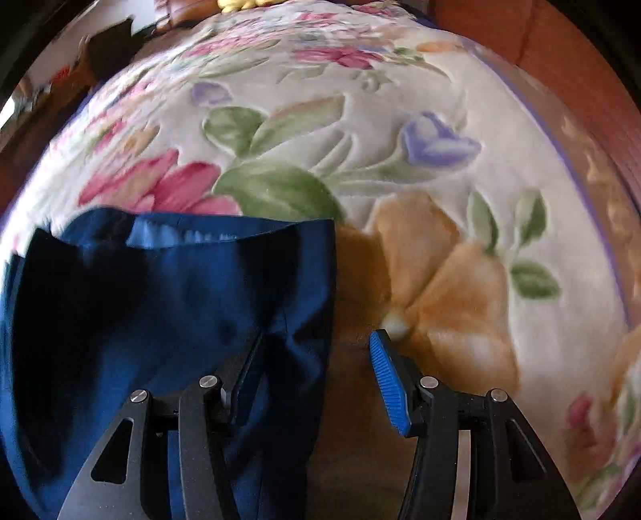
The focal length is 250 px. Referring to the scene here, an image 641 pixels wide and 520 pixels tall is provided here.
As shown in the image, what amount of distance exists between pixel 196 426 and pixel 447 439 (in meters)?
0.07

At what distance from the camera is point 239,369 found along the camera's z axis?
8.5 cm

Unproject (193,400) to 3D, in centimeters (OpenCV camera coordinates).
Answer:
(-3.9, 3.8, 6.5)

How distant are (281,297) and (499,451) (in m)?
0.12

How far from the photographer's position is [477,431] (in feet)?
0.20

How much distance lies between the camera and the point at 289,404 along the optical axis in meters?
0.11

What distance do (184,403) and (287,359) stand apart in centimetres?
6.3

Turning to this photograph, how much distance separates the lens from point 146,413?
0.06 metres

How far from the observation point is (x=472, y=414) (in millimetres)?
63

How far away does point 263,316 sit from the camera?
130 millimetres

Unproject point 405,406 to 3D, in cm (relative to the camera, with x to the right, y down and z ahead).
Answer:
(2.6, 4.1, 6.9)

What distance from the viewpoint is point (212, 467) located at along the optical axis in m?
0.04

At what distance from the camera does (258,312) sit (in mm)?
131

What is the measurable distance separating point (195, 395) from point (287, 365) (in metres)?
0.06

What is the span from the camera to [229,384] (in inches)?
2.98

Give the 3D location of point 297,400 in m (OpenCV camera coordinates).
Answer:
(-0.011, 0.061, 0.114)
